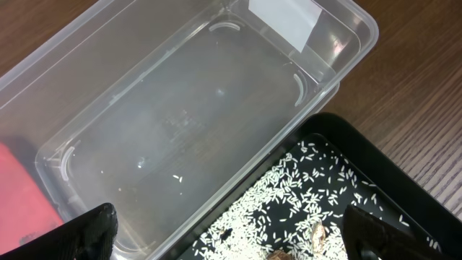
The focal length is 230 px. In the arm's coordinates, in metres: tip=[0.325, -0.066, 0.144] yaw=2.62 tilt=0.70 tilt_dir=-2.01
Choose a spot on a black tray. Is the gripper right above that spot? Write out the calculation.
Black tray: at (435, 224)
Where the gripper would land: (239, 203)
Error right in the picture ~ 0.173 m
Error up in the picture ~ -0.016 m
Picture right, in the arm's axes = (cos(yaw), sin(yaw)) = (cos(2.62), sin(2.62)) = (-0.867, 0.498)
Picture up, in the arm's axes = (-sin(yaw), cos(yaw)) = (-0.498, -0.867)
Move = error right * picture right + error up * picture up = 0.173 * (-0.867, 0.498) + (-0.016) * (-0.498, -0.867) = (-0.142, 0.100) m
Goal = tip + move = (0.325, -0.066) + (-0.142, 0.100) = (0.183, 0.034) m
Length of the move = sqrt((-0.142)**2 + 0.100**2) = 0.174 m
Lined up (within 0.02 m)? 0.174 >= 0.02, so no
